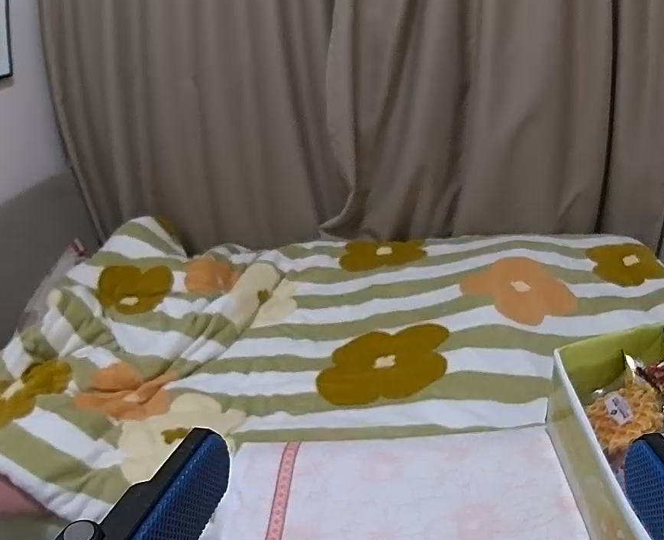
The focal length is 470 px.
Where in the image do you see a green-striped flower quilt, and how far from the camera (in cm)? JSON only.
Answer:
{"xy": [307, 351], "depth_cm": 108.7}

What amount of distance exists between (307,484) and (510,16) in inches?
51.03

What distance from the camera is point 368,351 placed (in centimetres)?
103.0

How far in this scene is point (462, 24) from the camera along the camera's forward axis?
1.219 m

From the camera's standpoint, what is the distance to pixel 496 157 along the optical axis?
1.324m

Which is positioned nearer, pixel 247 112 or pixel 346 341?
pixel 346 341

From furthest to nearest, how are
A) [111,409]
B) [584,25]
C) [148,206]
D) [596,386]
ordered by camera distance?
[148,206], [584,25], [111,409], [596,386]

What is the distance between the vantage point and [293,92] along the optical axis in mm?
1366

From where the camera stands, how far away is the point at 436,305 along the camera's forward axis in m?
1.128

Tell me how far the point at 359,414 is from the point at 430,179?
832mm

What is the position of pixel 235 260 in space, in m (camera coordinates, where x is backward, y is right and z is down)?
(-1.508, -0.315, -0.032)

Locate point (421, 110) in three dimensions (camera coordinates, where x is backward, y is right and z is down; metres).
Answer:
(-1.328, 0.251, -0.478)

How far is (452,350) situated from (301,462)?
496mm

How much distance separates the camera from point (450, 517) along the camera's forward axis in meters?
0.444

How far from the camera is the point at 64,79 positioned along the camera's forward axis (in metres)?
1.430

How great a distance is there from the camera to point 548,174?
52.18 inches

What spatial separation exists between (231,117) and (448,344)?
976 mm

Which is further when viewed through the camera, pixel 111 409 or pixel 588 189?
pixel 588 189
